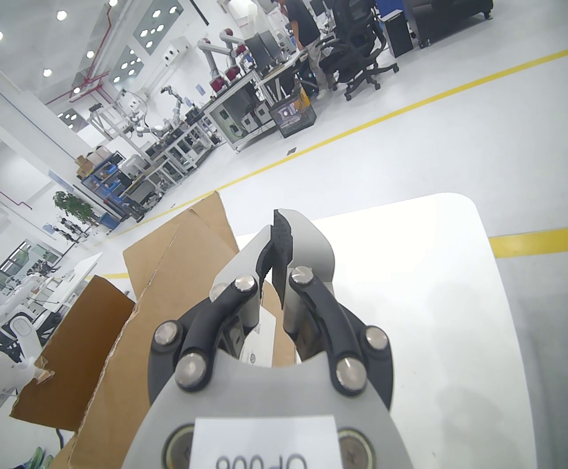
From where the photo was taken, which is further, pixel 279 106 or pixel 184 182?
pixel 184 182

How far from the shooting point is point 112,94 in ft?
18.167

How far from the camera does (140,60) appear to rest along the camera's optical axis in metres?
5.136

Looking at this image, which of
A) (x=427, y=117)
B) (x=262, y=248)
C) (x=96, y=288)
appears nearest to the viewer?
(x=262, y=248)

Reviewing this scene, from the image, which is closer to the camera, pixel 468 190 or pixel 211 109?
pixel 468 190

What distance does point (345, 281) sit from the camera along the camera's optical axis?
380 millimetres

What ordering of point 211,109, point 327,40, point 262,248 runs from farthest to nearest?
point 211,109, point 327,40, point 262,248

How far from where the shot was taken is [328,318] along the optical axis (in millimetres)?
72

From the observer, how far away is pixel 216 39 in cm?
438.9

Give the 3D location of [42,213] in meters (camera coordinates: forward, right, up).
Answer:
(4.258, -5.069, 0.266)

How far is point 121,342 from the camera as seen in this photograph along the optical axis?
0.143 m

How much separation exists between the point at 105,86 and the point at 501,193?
8.190 m

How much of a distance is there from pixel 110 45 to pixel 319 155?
6268 millimetres

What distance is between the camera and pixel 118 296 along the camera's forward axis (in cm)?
40.8

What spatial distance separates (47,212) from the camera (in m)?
4.315

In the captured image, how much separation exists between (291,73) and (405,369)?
3200 millimetres

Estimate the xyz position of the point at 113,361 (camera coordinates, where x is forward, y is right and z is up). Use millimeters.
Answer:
(134, -109, -91)

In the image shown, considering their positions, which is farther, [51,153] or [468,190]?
[51,153]

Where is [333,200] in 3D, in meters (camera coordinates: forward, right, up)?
(1.542, 0.402, 0.182)

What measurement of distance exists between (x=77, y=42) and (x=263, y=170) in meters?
5.280

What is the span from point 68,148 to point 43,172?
2.282 ft

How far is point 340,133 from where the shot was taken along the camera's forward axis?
2118 millimetres

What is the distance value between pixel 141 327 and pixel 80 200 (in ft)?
19.408
